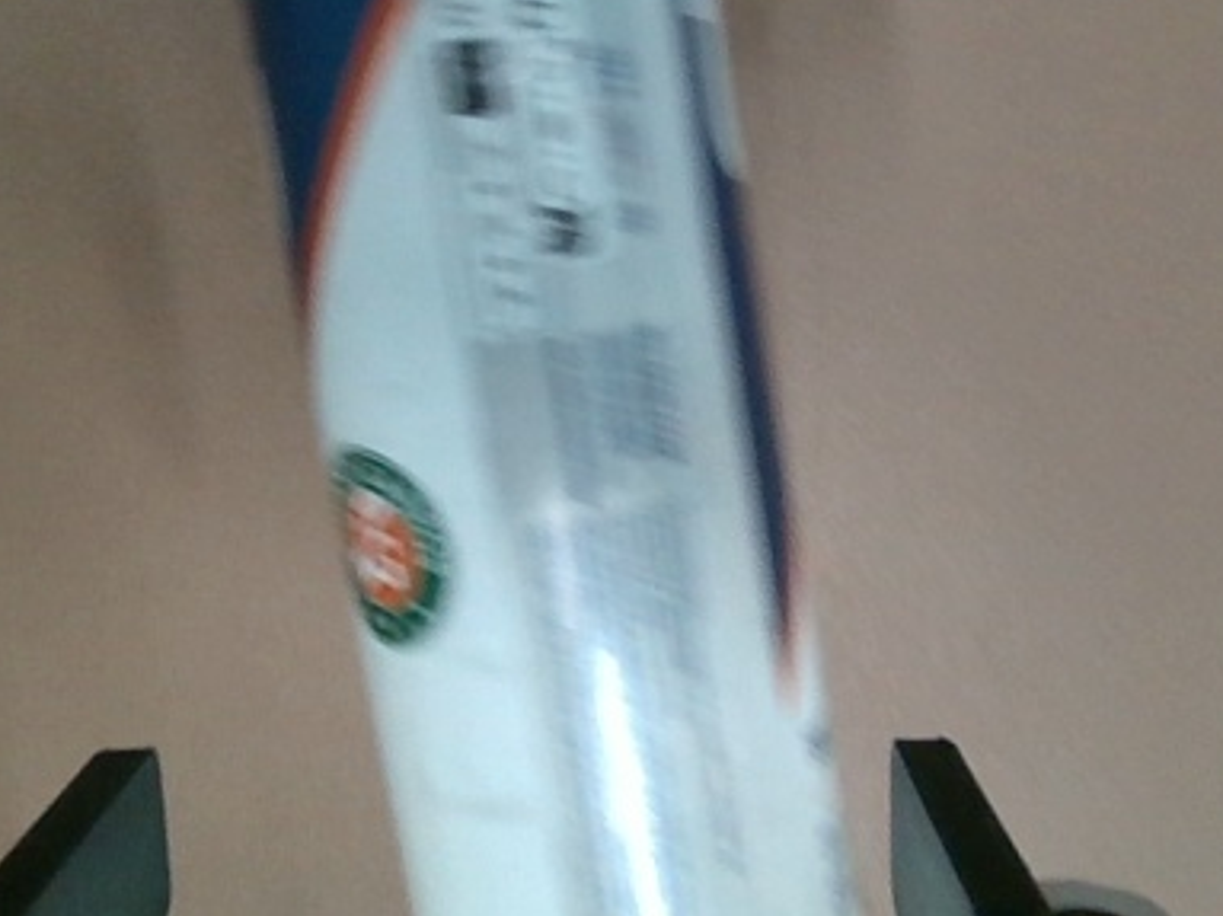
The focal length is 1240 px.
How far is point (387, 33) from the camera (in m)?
0.157
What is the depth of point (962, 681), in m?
0.251
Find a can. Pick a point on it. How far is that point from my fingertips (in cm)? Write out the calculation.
Where the fingertips would meet: pixel (529, 764), depth ≈ 16.4 cm
Can: pixel (486, 14), depth ≈ 15.6 cm
Forward = object depth - fingertip depth = 15.6 - 16.4 = -0.8 cm
Right of the fingertips ≈ -0.5 cm
Down from the fingertips ≈ -9.8 cm
Distance = √(forward² + right² + down²) = √((-0.8)² + (-0.5)² + (-9.8)²) = 9.8 cm
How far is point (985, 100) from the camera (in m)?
0.244
